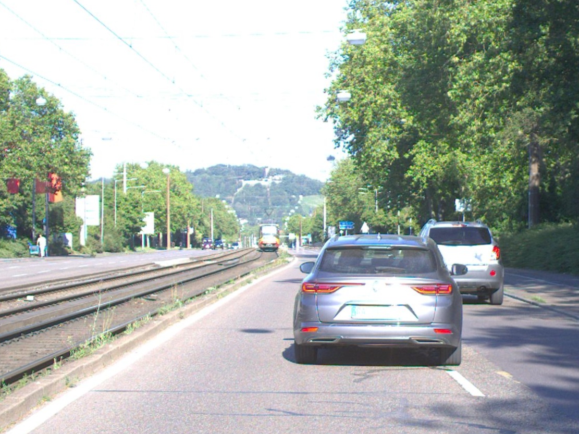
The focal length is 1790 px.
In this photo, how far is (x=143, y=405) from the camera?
50.7 feet

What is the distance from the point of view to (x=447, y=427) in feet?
45.4

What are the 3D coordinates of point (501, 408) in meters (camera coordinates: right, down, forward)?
(1.84, 1.65, 15.44)

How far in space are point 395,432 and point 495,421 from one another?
47.5 inches

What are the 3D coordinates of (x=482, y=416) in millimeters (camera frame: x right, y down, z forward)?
(1606, 1648, 14820)

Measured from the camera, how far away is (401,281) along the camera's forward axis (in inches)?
716

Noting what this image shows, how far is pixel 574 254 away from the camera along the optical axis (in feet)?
200

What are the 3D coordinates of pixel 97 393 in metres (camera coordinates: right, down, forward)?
(-1.77, 1.61, 16.48)

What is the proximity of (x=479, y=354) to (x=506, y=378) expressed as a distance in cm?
342

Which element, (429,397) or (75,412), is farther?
(429,397)

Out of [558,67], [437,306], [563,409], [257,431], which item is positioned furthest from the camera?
[558,67]

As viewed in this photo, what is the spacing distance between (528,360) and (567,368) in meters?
0.99

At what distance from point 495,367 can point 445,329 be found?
2.30 m

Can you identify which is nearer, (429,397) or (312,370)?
(429,397)

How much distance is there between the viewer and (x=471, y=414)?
14998mm

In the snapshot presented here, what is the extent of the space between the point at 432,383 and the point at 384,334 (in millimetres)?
695

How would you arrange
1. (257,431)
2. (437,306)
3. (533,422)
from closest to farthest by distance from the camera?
(257,431) < (533,422) < (437,306)

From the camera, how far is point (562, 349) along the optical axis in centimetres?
2336

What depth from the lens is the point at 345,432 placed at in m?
13.7

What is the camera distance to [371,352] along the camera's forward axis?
18011 mm

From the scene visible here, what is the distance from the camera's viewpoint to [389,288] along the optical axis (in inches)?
714

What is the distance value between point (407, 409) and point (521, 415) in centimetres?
99

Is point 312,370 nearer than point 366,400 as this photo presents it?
No
